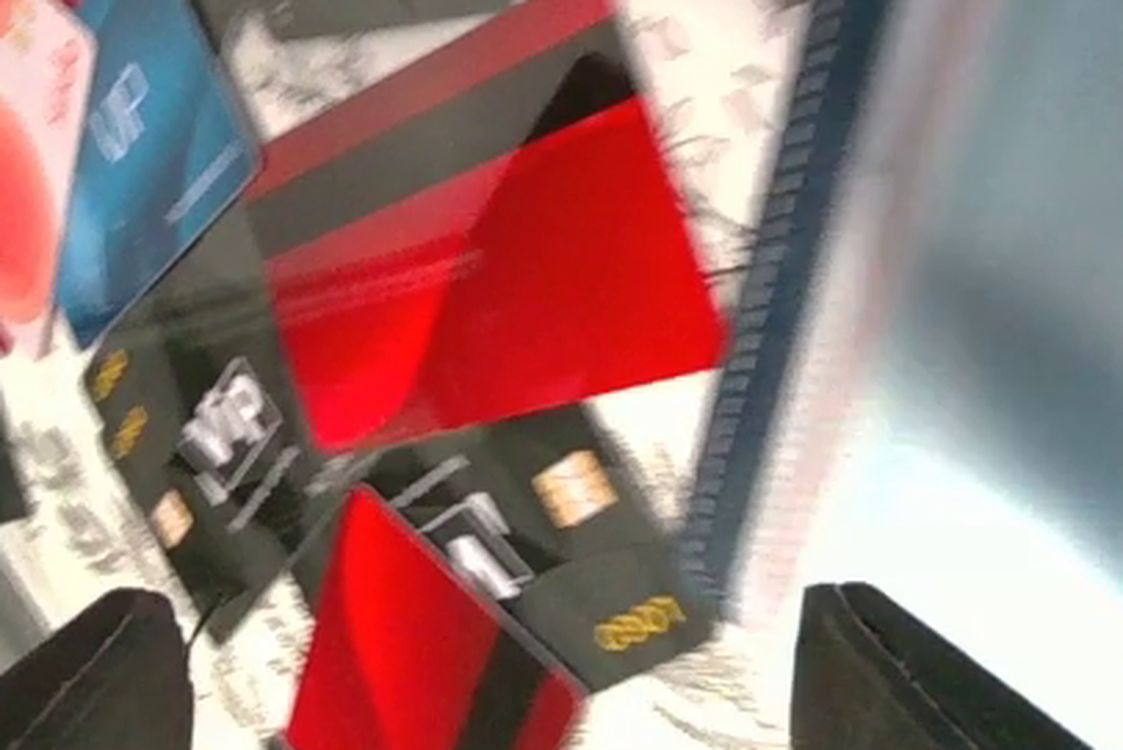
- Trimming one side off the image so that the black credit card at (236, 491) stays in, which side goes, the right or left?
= right
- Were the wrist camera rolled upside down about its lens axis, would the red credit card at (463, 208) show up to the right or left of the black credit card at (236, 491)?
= left
